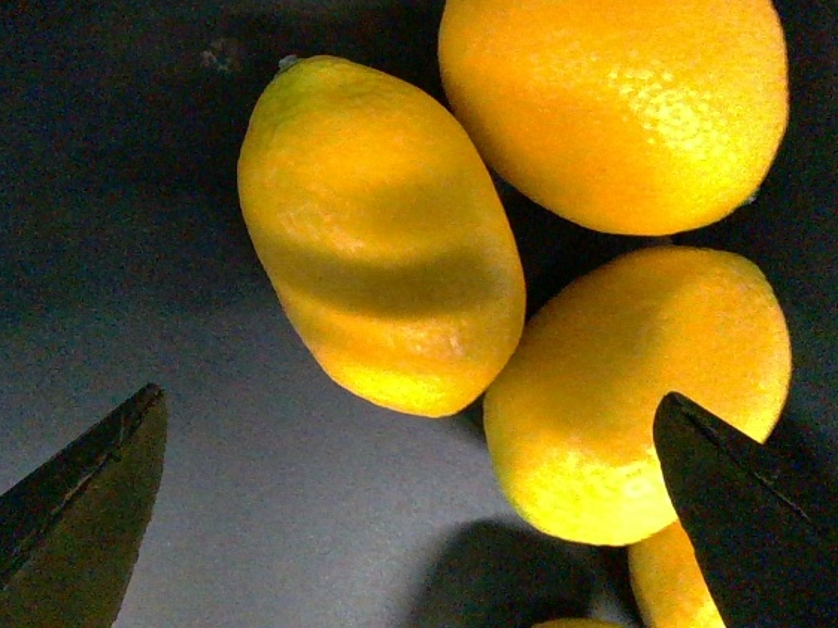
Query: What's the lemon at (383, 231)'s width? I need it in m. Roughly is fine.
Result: Around 0.05 meters across.
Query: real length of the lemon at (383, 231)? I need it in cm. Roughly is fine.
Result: That's around 8 centimeters.
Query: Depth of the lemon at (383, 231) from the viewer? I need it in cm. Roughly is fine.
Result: I'd estimate 11 centimeters.
